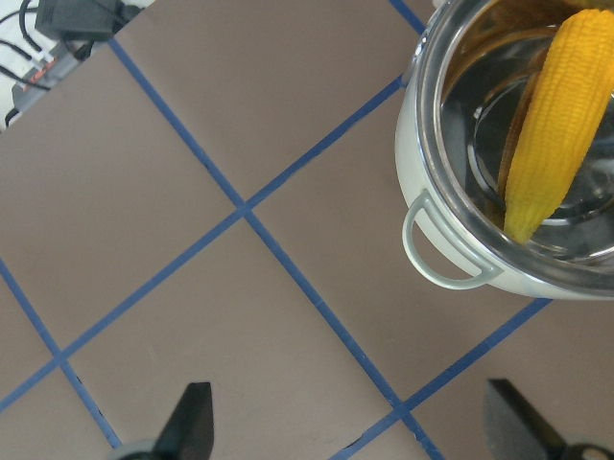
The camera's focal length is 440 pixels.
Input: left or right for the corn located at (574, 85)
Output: Right
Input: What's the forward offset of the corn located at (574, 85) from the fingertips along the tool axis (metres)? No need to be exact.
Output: About 0.17 m
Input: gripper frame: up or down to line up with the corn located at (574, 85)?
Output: Up
